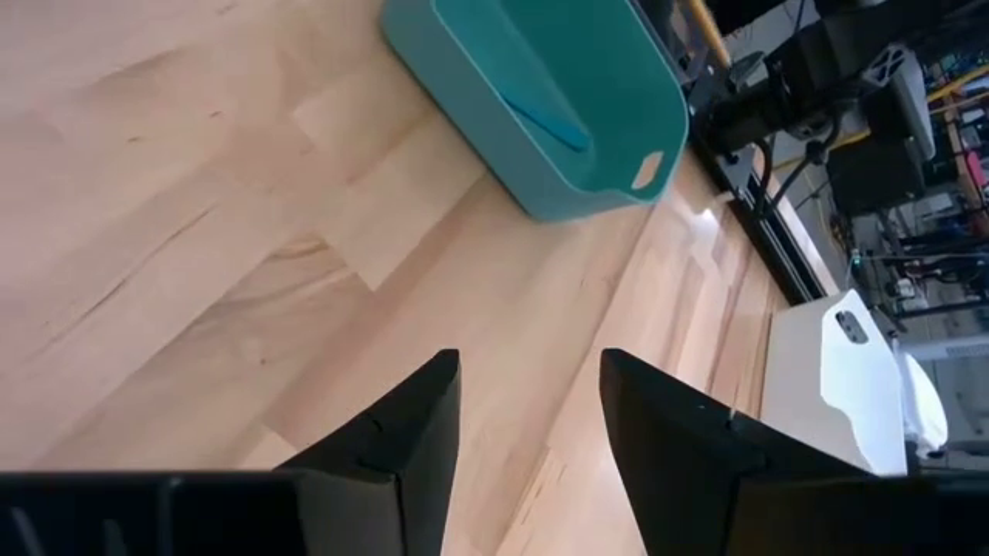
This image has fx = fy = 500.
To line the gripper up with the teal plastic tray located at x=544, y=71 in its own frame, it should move 3.1 centimeters to the right and 7.2 centimeters up.
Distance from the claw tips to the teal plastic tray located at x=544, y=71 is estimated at 33.4 centimeters.
